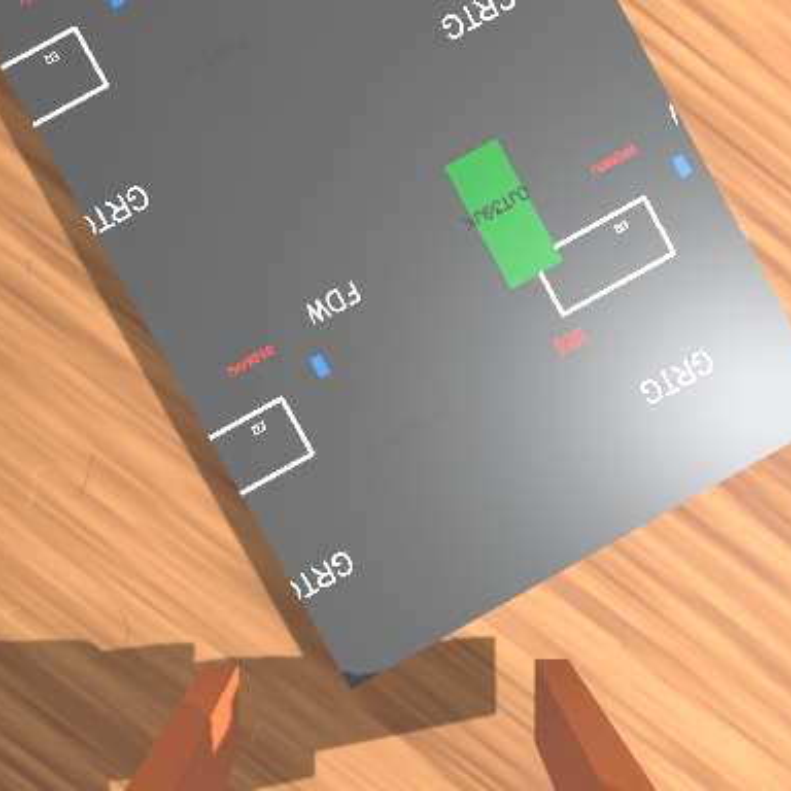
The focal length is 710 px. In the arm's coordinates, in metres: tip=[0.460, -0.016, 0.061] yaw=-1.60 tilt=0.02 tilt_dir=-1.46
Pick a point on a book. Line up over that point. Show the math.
Book: at (419, 281)
Going straight down, the gripper lands at: (384, 670)
Offset right in the image ~ 0.009 m
Offset up in the image ~ 0.096 m
Image right, in the arm's axes = (cos(yaw), sin(yaw)) = (cos(-1.60), sin(-1.60)) = (-0.029, -1.000)
Image up, in the arm's axes = (-sin(yaw), cos(yaw)) = (1.000, -0.029)
Move = offset right * image right + offset up * image up = 0.009 * (-0.029, -1.000) + 0.096 * (1.000, -0.029) = (0.096, -0.012) m
New position = tip + move = (0.460, -0.016) + (0.096, -0.012) = (0.556, -0.028) m
Length of the move = sqrt(0.096**2 + (-0.012)**2) = 0.097 m
Lined up already (within 0.02 m)? 0.097 >= 0.02, so no
